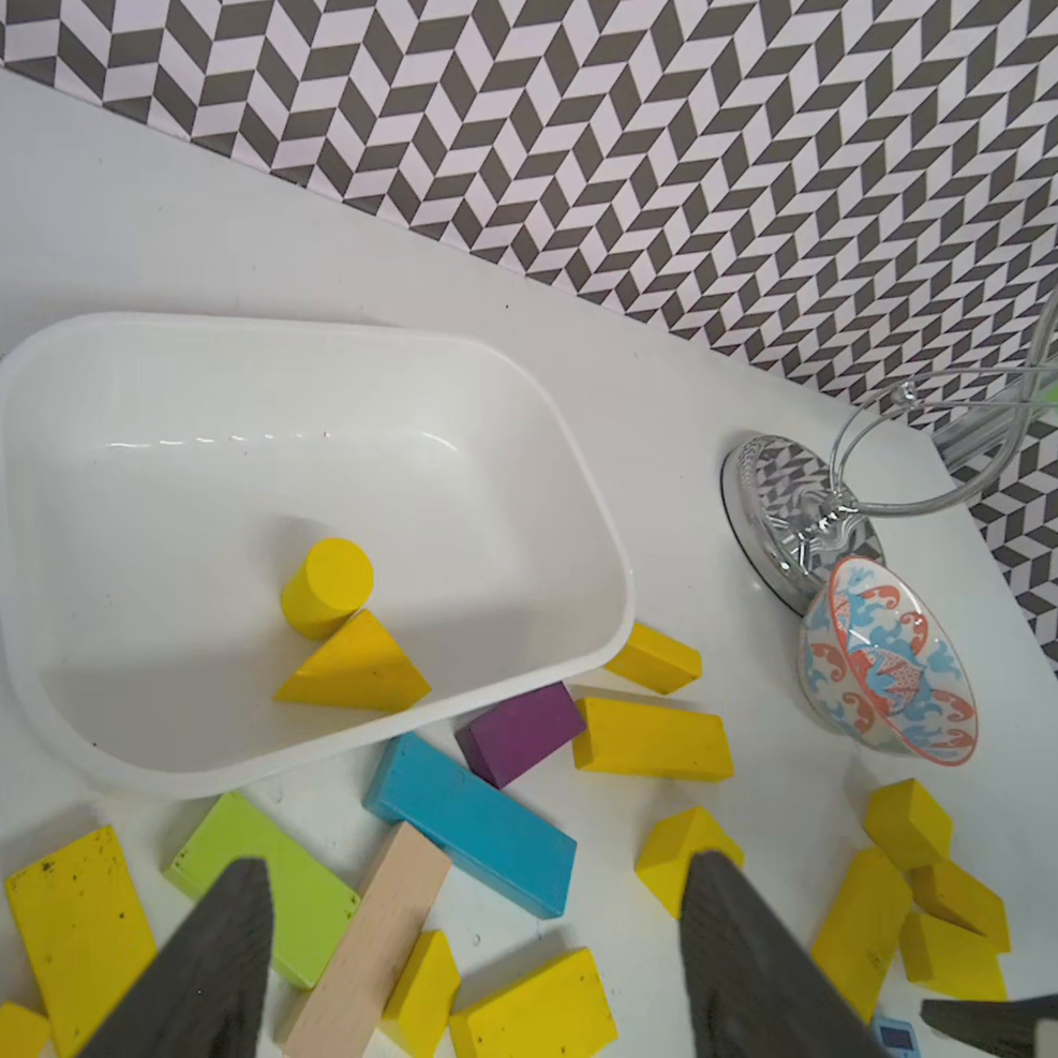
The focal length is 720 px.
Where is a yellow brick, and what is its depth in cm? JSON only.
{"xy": [662, 851], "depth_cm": 33.3}
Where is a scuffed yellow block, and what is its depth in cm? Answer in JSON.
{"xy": [655, 659], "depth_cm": 38.2}
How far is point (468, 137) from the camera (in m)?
0.479
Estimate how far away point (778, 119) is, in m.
0.496
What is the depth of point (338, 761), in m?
0.295
